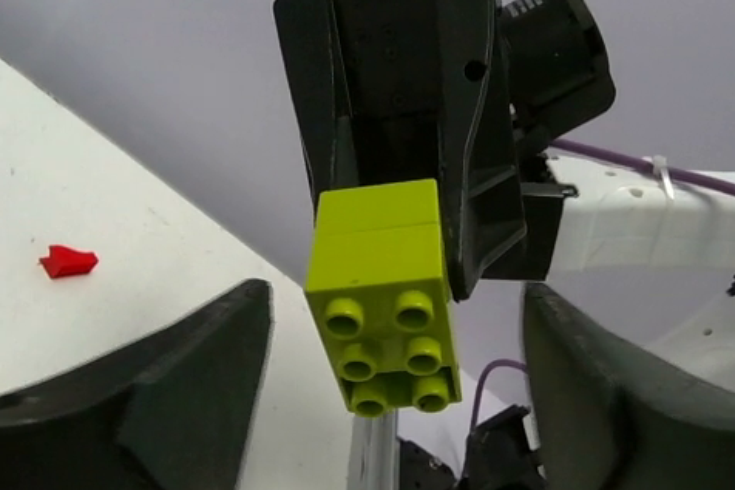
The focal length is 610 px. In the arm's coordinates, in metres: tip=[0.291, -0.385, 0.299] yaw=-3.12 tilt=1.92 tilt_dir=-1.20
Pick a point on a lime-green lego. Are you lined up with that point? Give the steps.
Lime-green lego: at (375, 282)
Going straight down, the gripper lands at: (392, 293)
Offset right in the image ≈ -0.008 m
Offset up in the image ≈ -0.010 m
Image right, in the arm's axes = (cos(yaw), sin(yaw)) = (cos(-3.12), sin(-3.12)) = (-1.000, -0.022)
Image up, in the arm's axes = (-sin(yaw), cos(yaw)) = (0.022, -1.000)
Move = offset right * image right + offset up * image up = -0.008 * (-1.000, -0.022) + (-0.010) * (0.022, -1.000) = (0.008, 0.010) m
New position = tip + move = (0.291, -0.385) + (0.008, 0.010) = (0.299, -0.375) m
Distance to move = sqrt(0.008^2 + 0.010^2) = 0.013 m
Lined up (within 0.02 m)? 0.013 < 0.02, so yes
